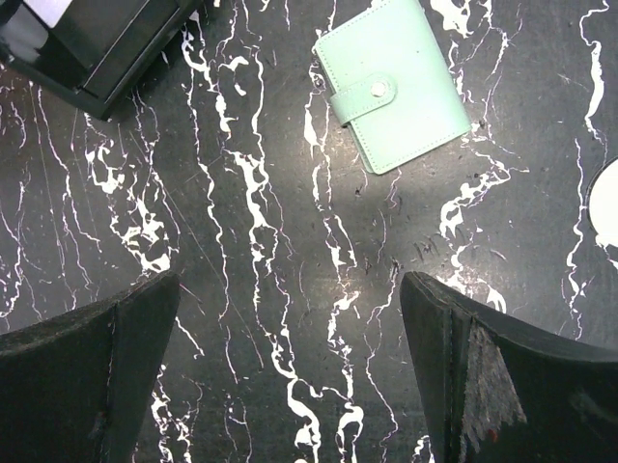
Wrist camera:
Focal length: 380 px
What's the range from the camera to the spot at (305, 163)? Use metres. 0.296 m
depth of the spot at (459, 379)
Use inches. 3.8 in
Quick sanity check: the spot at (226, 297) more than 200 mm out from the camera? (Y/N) Y
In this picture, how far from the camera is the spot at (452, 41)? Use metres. 0.266 m
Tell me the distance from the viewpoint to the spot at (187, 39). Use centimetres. 29.8 cm
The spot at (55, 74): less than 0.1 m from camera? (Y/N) N
